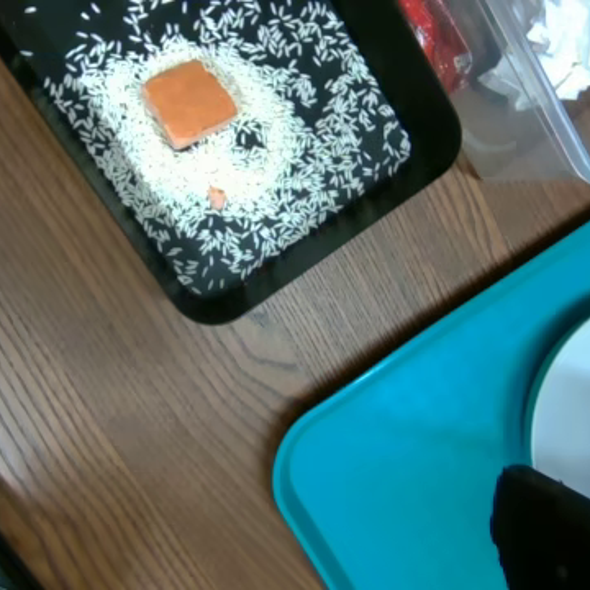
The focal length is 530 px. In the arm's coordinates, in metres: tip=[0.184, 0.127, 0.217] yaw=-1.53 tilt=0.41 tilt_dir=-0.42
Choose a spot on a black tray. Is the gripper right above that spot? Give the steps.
Black tray: at (377, 27)
Where the gripper would land: (169, 317)
Error right in the image ~ 0.114 m
Error up in the image ~ 0.165 m
Image right, in the arm's axes = (cos(yaw), sin(yaw)) = (cos(-1.53), sin(-1.53)) = (0.041, -0.999)
Image up, in the arm's axes = (-sin(yaw), cos(yaw)) = (0.999, 0.041)
Move = error right * image right + error up * image up = 0.114 * (0.041, -0.999) + 0.165 * (0.999, 0.041) = (0.170, -0.107) m
New position = tip + move = (0.184, 0.127) + (0.170, -0.107) = (0.354, 0.020) m
Length of the move = sqrt(0.170**2 + (-0.107)**2) = 0.201 m
Lined up (within 0.02 m)? 0.201 >= 0.02, so no
